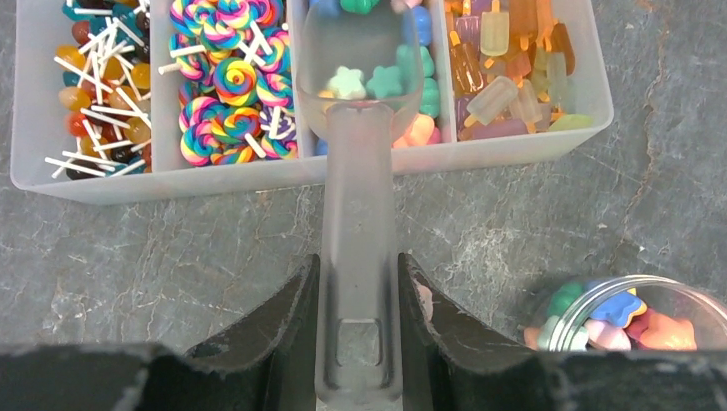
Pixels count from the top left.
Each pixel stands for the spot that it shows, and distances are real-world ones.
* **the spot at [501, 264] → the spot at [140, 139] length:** 0.21 m
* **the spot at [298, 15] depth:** 0.23 m
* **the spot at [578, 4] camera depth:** 0.21 m
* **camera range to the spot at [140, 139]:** 0.24 m
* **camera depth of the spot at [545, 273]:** 0.24 m
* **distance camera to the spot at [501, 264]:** 0.24 m
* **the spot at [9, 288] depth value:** 0.26 m
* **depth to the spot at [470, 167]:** 0.25 m
